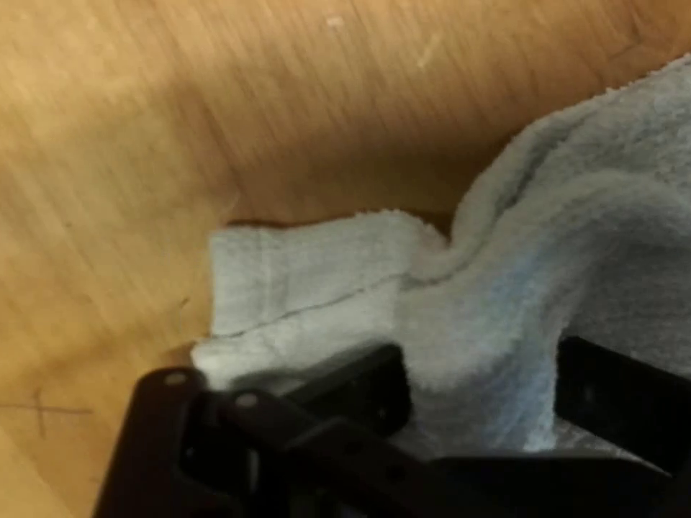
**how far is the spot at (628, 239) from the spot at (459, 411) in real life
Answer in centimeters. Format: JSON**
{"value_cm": 5.7}

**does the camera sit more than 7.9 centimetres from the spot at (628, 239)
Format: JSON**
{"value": true}

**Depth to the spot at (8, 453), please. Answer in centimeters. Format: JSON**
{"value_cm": 14.4}

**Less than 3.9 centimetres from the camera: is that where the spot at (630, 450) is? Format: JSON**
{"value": false}

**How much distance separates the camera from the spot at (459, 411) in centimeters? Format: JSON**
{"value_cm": 12.6}

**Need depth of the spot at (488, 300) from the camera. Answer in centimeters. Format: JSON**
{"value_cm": 12.0}

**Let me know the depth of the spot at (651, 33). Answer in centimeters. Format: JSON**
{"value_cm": 13.0}

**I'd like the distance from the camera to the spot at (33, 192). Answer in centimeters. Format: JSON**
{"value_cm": 13.0}

